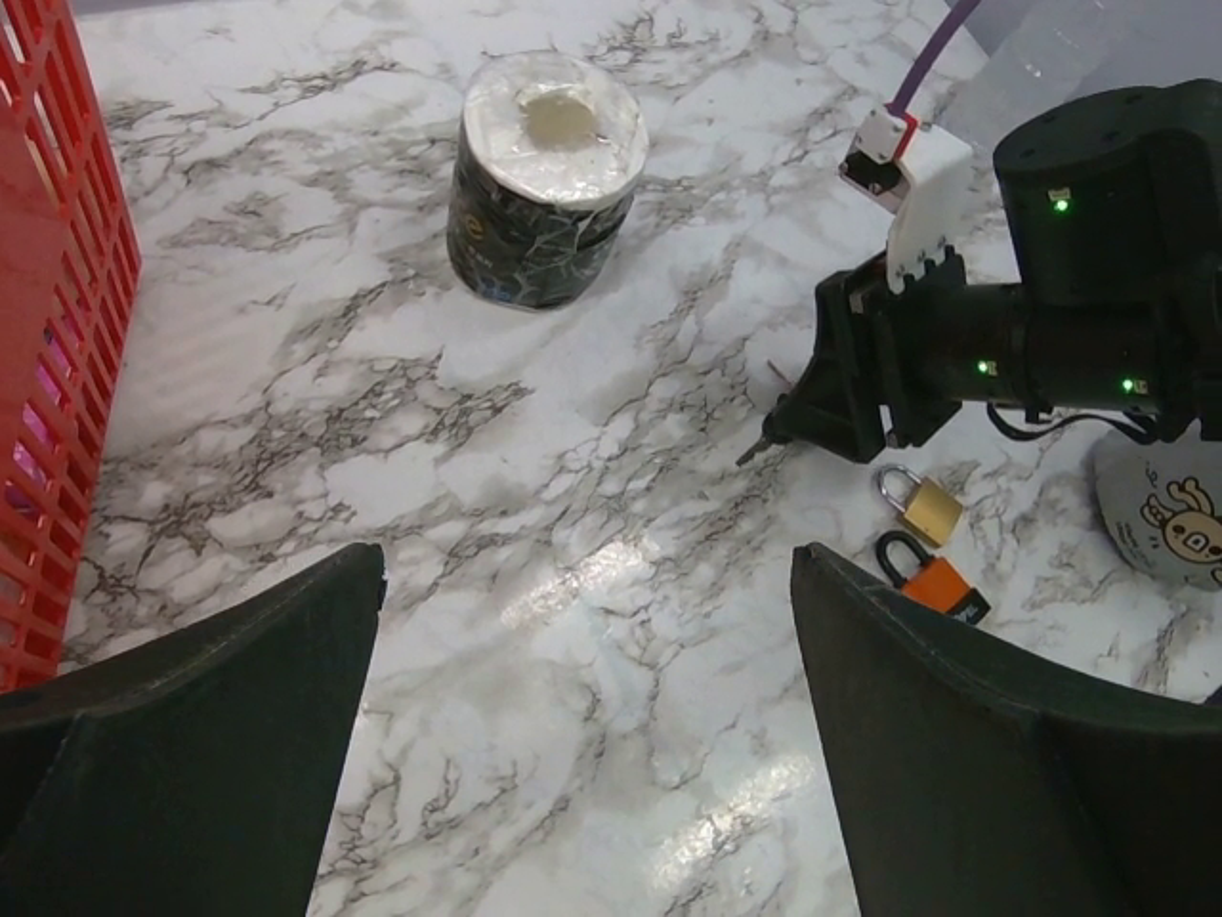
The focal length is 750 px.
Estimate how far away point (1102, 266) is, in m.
0.272
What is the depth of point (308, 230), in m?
0.440
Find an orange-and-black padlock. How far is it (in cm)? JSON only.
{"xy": [936, 583], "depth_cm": 44.3}
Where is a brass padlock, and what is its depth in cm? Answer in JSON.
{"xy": [927, 511], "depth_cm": 47.0}
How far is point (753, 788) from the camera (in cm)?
39.2
